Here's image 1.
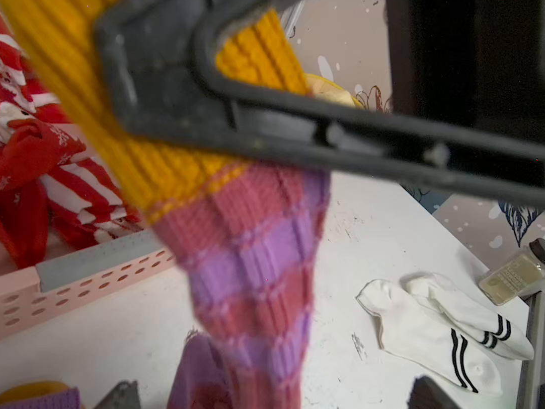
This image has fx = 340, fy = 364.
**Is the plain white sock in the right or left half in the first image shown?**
Right

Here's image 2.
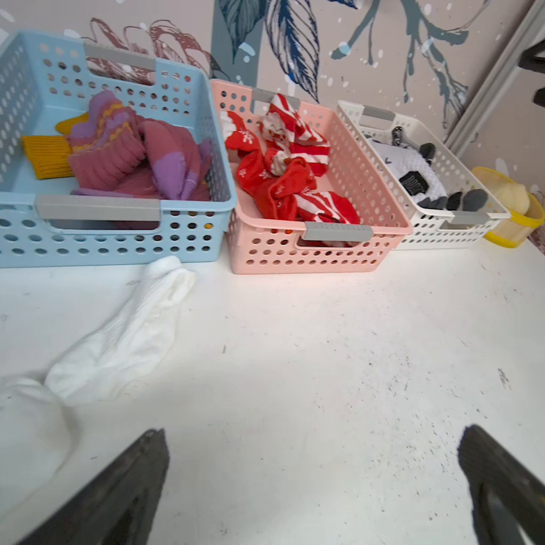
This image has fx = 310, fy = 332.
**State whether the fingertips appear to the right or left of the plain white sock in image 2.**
Right

